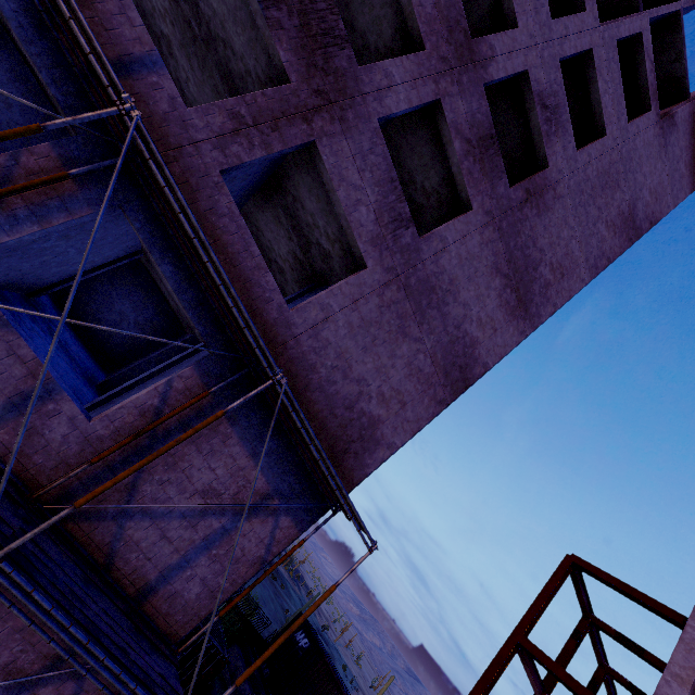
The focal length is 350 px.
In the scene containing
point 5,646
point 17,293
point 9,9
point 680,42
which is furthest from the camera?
point 680,42

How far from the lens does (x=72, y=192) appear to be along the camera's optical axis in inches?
214

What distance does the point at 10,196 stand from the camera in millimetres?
5090

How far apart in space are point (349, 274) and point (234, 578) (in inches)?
308

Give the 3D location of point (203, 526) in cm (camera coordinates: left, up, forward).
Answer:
(283, -351, 682)

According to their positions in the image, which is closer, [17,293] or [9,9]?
[9,9]

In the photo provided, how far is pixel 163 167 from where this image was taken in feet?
14.8

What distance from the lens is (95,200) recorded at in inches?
220

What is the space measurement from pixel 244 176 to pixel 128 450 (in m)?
7.27

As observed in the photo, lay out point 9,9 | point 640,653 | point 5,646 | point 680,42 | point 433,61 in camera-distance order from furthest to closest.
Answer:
point 680,42, point 640,653, point 433,61, point 5,646, point 9,9

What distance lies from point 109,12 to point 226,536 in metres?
9.37

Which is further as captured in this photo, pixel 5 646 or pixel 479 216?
pixel 479 216

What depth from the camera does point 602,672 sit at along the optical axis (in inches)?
670

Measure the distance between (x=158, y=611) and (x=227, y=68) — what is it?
12.9 meters

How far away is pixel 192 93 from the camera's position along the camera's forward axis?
1197cm

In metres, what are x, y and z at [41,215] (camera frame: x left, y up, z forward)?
(4.64, 2.00, 5.28)

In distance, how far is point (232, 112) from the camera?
6500 millimetres

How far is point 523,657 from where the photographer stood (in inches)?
522

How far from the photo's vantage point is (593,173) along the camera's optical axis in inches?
502

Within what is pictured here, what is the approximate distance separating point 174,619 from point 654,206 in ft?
73.0

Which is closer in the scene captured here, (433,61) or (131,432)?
(131,432)

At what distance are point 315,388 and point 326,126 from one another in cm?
567

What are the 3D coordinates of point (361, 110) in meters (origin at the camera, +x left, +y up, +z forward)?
(-0.31, 5.35, 7.83)
